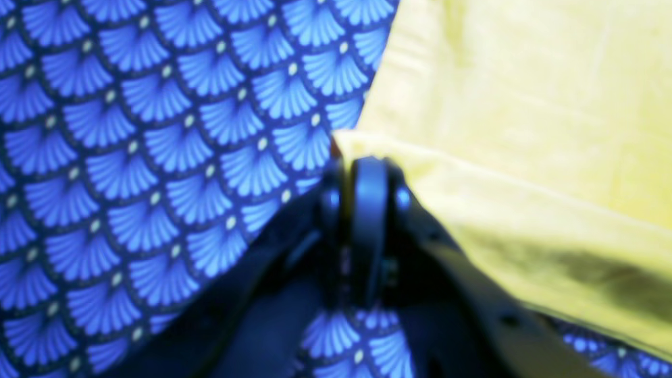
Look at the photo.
Input: Estimate how far from the lens the point at [175, 98] is. Measure in millimetres. Format: JSON
Output: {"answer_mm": 182}
Input: how much behind the point at [462, 333] is the point at [127, 145]
Measure in millimetres. Format: JSON
Output: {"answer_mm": 115}
Input: how far away is the point at [175, 98] from the point at [604, 81]
Measure in millimetres. Format: JSON
Output: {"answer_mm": 214}
Input: Is the camera more than 70 millimeters away from the point at [148, 308]? Format: JSON
Output: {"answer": true}
Input: Checking: how far is the point at [45, 97] from my camera right now? Measure in millimetres. Format: JSON
Output: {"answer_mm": 181}
Input: Depth of the point at [163, 11] from the viewer? Measure in millimetres. Format: JSON
Output: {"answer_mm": 188}
